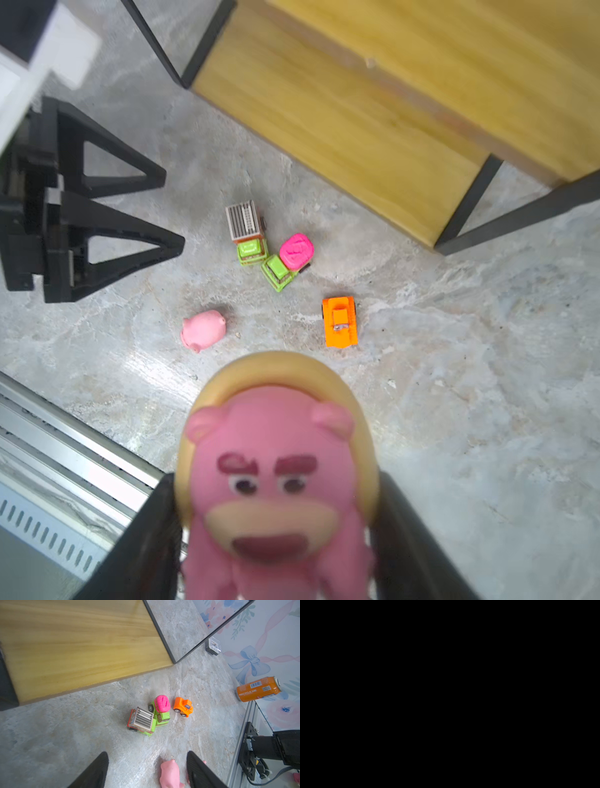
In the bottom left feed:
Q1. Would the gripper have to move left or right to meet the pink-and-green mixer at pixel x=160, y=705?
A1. Right.

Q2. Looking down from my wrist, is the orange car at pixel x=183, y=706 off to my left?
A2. Nope.

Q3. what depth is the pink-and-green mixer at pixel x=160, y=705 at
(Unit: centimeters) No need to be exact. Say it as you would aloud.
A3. Eighteen centimetres.

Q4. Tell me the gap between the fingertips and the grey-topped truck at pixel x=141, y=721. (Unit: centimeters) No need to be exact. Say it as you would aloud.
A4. Six centimetres.

